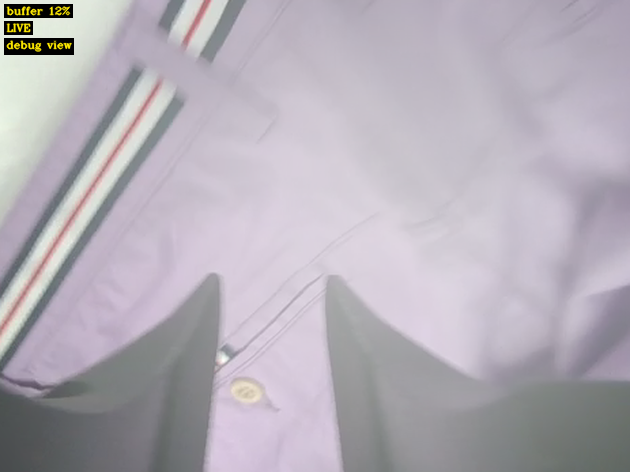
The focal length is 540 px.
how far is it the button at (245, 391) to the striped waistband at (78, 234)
0.099 m
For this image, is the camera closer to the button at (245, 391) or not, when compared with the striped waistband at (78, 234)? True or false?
False
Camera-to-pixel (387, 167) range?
0.185 m
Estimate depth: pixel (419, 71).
0.166 m
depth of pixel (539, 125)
0.175 m
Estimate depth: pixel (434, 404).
0.066 m
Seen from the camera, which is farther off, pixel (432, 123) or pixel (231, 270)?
Pixel (231, 270)
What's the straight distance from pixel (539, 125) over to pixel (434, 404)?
0.136 m
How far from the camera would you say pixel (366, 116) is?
0.175 m
